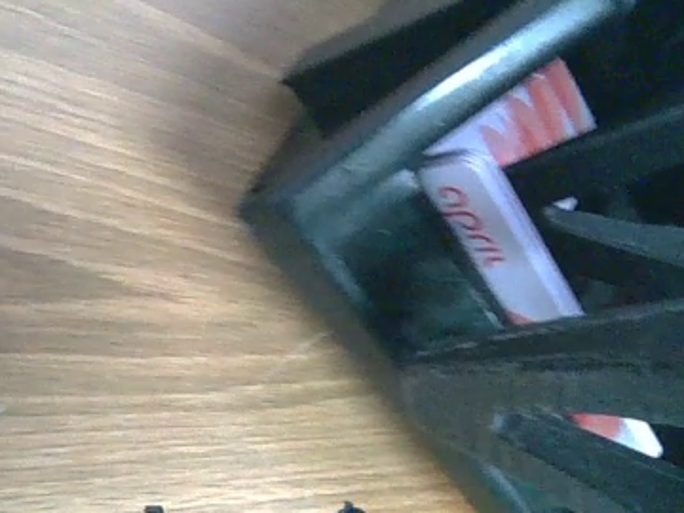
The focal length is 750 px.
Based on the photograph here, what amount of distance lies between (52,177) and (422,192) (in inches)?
2.55

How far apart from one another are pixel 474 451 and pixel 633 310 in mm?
36

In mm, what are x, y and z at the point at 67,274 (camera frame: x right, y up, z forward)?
(-48, -3, 125)

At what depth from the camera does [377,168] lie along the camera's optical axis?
4.92 inches

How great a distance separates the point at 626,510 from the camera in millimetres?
115

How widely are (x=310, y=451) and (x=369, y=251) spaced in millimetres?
54

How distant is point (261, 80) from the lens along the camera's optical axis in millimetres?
172

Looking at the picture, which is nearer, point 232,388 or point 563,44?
point 563,44

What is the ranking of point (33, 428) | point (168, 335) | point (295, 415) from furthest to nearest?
point (295, 415) > point (168, 335) > point (33, 428)

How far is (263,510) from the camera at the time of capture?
15.1 cm

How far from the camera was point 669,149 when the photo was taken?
146 millimetres

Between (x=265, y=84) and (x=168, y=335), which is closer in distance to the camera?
(x=168, y=335)

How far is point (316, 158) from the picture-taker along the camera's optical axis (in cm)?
12.7

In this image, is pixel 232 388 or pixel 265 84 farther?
pixel 265 84

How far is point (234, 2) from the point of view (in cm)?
16.9

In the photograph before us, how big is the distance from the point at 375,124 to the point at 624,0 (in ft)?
0.134

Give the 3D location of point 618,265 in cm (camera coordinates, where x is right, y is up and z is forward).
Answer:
(5.6, -0.2, 16.2)

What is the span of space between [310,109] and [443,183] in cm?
5.3

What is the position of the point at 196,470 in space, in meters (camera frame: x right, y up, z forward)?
(-0.028, -0.041, 0.140)

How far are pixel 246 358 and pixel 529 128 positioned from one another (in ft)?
0.353

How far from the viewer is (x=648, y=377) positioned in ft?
0.317

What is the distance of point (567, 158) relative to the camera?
15.3cm

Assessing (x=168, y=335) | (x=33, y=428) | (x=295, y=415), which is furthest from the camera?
(x=295, y=415)
